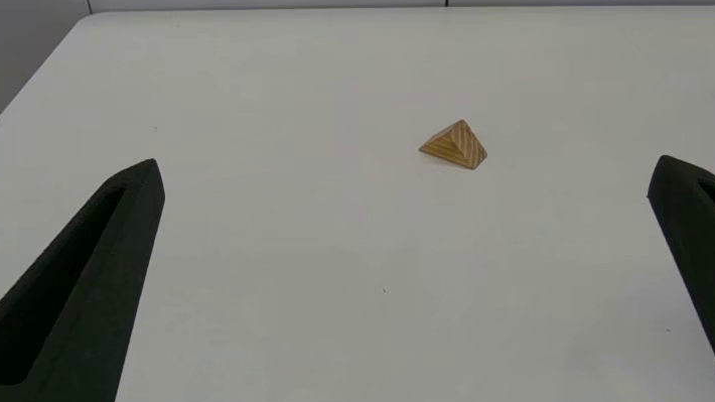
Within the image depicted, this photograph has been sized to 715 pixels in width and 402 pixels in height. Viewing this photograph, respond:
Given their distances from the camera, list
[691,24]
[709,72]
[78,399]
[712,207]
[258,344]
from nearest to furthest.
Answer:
[78,399], [712,207], [258,344], [709,72], [691,24]

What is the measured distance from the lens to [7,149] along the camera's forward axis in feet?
1.665

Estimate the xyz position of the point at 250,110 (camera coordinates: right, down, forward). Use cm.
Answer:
(-9.0, -7.6, 55.0)

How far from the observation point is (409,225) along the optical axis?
433 mm

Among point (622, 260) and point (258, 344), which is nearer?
point (258, 344)

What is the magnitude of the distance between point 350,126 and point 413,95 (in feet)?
0.237

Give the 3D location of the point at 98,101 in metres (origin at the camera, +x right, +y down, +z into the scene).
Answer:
(-0.225, -0.086, 0.566)

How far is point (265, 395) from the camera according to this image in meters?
0.333

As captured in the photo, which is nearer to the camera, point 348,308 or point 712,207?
point 712,207

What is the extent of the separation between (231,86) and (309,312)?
27.9cm

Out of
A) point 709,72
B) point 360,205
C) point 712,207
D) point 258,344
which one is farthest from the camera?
point 709,72

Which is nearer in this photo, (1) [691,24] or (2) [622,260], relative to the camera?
(2) [622,260]

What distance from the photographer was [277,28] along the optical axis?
67.8 cm

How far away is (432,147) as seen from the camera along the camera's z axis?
1.630 feet

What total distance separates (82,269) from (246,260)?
319 mm

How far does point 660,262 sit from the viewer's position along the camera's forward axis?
0.402 meters

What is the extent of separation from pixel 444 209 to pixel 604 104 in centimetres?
20.5

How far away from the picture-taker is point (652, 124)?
1.722 ft

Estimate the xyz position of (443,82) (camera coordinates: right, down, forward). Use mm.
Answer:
(77, -107, 584)

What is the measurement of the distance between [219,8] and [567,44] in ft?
1.228

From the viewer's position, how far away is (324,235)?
42.6cm

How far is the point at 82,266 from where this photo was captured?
93 mm

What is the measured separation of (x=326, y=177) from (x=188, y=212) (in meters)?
0.100
